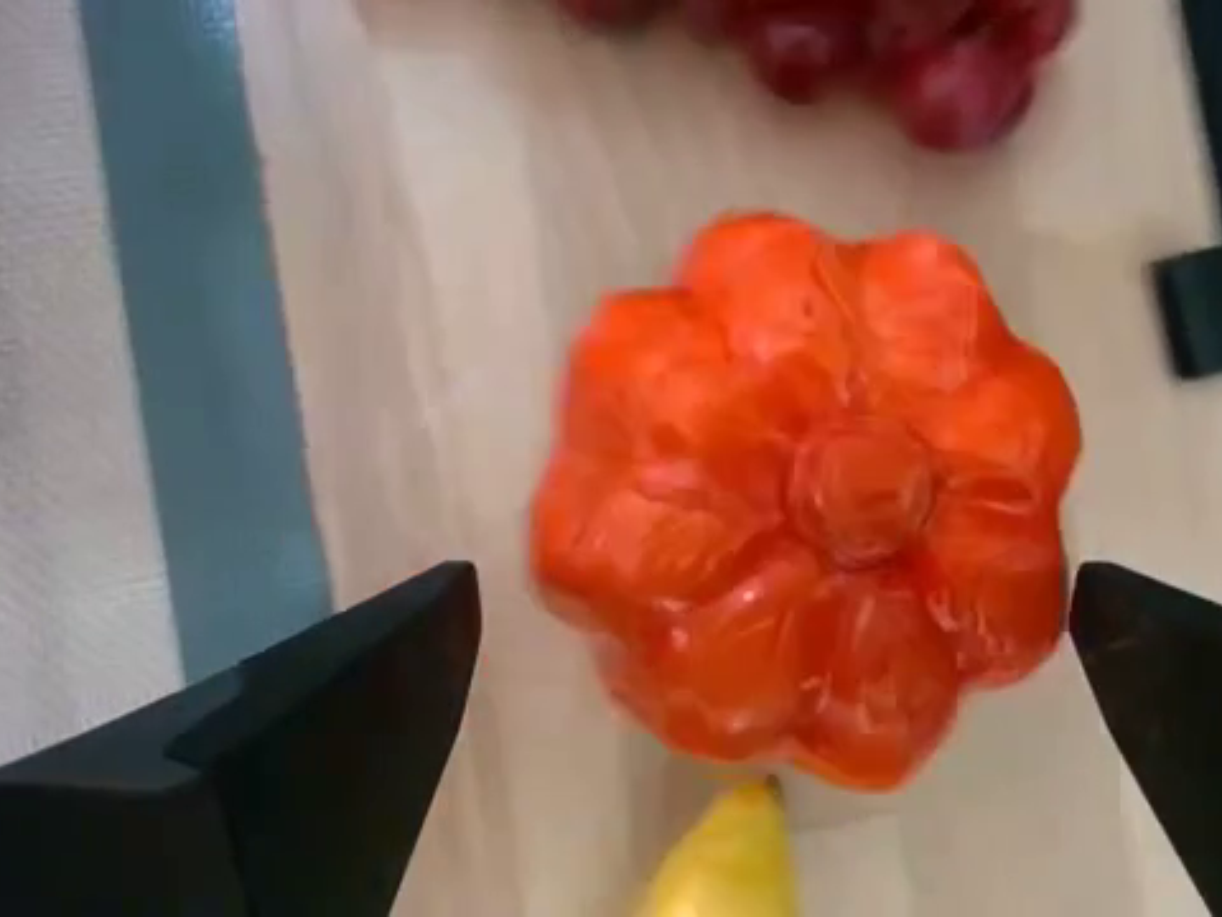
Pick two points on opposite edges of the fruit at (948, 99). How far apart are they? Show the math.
Physical span ≈ 2.6 cm
Endpoints: (899, 117), (1028, 71)
Apparent span = sqrt((1028 - 899)^2 + (117 - 71)^2) = 137 px
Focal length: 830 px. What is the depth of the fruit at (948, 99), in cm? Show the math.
Distance from the camera = focal length * physical span / apparent span = 830 * 2.6 / 137 = 15.8 cm
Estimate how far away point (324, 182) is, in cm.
14.7
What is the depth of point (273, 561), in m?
0.140
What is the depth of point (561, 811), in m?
0.143
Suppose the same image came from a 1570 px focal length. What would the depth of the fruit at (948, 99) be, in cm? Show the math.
Distance from the camera = focal length * physical span / apparent span = 1570 * 2.6 / 137 = 29.8 cm
